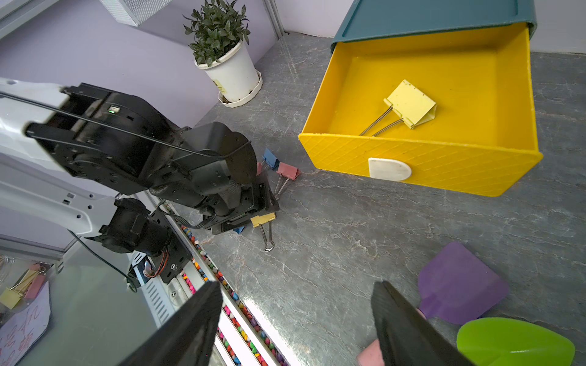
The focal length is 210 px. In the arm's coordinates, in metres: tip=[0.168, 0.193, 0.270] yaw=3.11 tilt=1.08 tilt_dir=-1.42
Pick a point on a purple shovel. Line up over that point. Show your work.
Purple shovel: at (460, 282)
Where the gripper would land: (351, 317)
Error right in the image ≈ 0.146 m
Error up in the image ≈ 0.037 m
Image right, in the arm's axes = (cos(yaw), sin(yaw)) = (cos(3.11), sin(3.11)) = (-1.000, 0.032)
Image up, in the arm's axes = (-sin(yaw), cos(yaw)) = (-0.032, -1.000)
Move = error right × image right + error up × image up = 0.146 × (-1.000, 0.032) + 0.037 × (-0.032, -1.000) = (-0.147, -0.032) m
Goal = tip + move = (0.168, 0.193) + (-0.147, -0.032) = (0.021, 0.161) m
Distance to move = √((-0.147)² + (-0.032)²) = 0.150 m
Lined up to begin with (within 0.02 m)? 0.150 ≥ 0.02, so no
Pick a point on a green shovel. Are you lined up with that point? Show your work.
Green shovel: at (514, 342)
Where the gripper would land: (351, 317)
Error right in the image ≈ 0.178 m
Error up in the image ≈ -0.022 m
Image right, in the arm's axes = (cos(yaw), sin(yaw)) = (cos(3.11), sin(3.11)) = (-1.000, 0.032)
Image up, in the arm's axes = (-sin(yaw), cos(yaw)) = (-0.032, -1.000)
Move = error right × image right + error up × image up = 0.178 × (-1.000, 0.032) + (-0.022) × (-0.032, -1.000) = (-0.177, 0.028) m
Goal = tip + move = (0.168, 0.193) + (-0.177, 0.028) = (-0.009, 0.221) m
Distance to move = √((-0.177)² + 0.028²) = 0.179 m
Lined up (within 0.02 m)? 0.179 ≥ 0.02, so no
